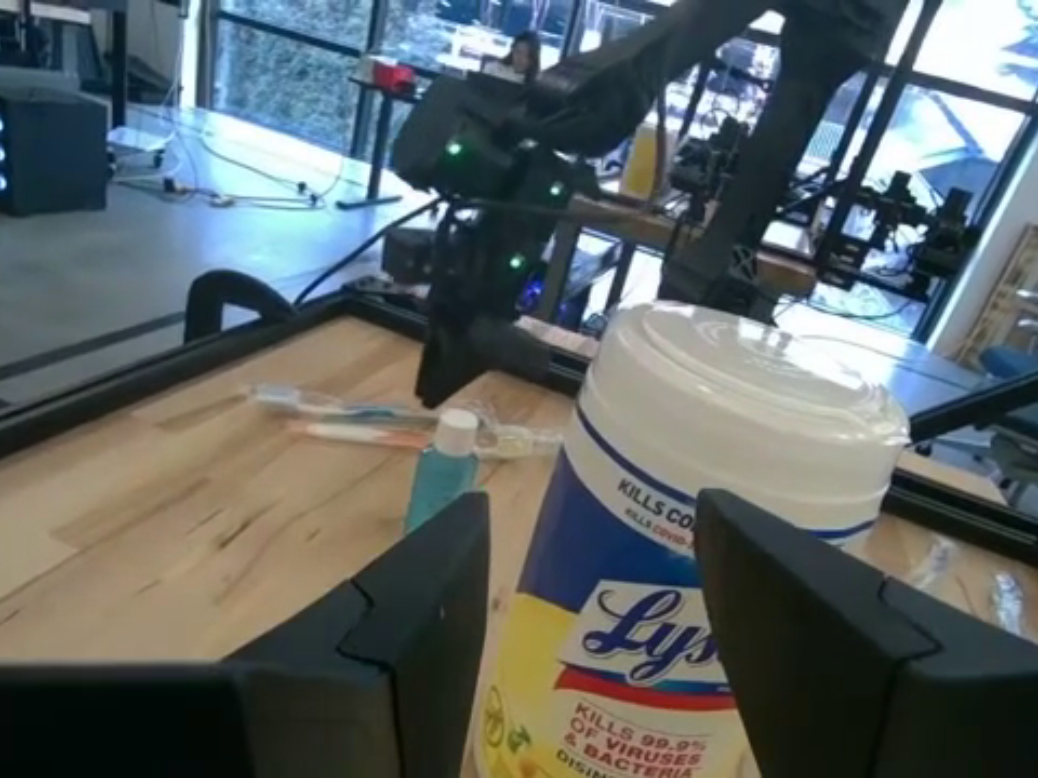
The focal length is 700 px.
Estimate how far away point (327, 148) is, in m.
4.939
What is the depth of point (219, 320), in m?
0.654
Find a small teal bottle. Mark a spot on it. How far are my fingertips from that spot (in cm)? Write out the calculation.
Where the fingertips would meet: at (601, 517), depth ≈ 11.0 cm
Small teal bottle: at (448, 465), depth ≈ 40.6 cm
Forward = object depth - fingertip depth = 40.6 - 11.0 = 29.6 cm
Right of the fingertips ≈ -6.1 cm
Down from the fingertips ≈ 2.2 cm
Straight-line distance = sqrt(forward^2 + right^2 + down^2) = sqrt(29.6^2 + (-6.1)^2 + 2.2^2) = 30.3 cm
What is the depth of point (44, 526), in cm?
37.2
